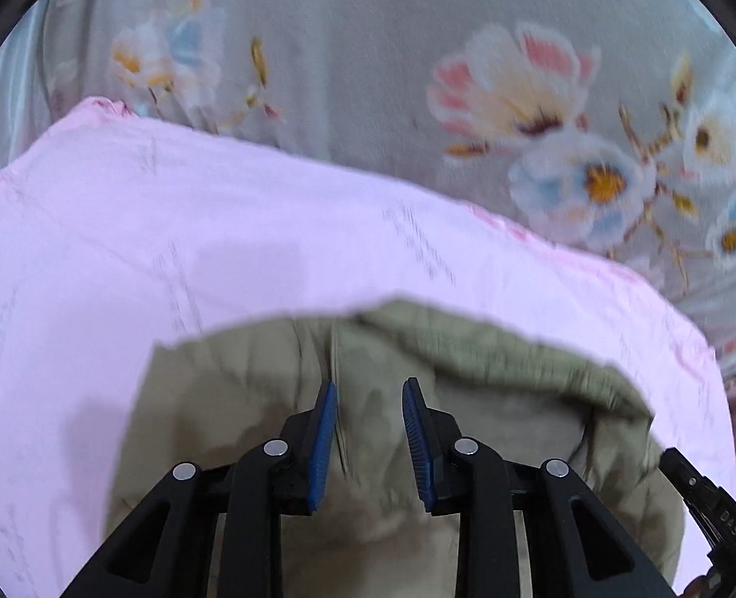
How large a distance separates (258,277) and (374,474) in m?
0.17

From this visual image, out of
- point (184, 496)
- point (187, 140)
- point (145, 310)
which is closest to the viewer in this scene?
point (184, 496)

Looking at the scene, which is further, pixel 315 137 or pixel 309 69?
pixel 315 137

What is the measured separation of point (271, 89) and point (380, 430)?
0.39m

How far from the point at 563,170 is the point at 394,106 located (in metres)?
0.23

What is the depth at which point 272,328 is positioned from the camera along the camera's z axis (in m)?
0.19

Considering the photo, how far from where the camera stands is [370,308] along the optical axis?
18.4cm

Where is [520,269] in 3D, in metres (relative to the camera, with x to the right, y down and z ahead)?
(0.169, -0.035, 0.309)

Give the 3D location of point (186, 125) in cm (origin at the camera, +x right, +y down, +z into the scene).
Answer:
(-28.3, -27.6, 36.0)

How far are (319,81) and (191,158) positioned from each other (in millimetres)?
183

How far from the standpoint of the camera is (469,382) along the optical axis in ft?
0.61

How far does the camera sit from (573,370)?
16.8 centimetres

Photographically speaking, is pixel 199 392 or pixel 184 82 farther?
pixel 184 82

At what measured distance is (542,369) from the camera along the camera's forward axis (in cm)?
16.9

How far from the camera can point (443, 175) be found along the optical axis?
369 millimetres

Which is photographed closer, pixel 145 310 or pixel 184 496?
pixel 184 496

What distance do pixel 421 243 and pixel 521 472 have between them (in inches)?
9.59

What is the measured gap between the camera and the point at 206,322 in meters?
0.20

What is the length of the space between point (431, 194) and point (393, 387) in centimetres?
27.0

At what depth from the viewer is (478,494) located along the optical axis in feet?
0.18

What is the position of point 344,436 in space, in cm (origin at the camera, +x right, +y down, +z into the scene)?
(-1.3, 7.4, 15.3)

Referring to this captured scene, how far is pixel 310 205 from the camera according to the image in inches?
11.50

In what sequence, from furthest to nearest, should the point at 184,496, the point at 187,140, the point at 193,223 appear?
1. the point at 187,140
2. the point at 193,223
3. the point at 184,496
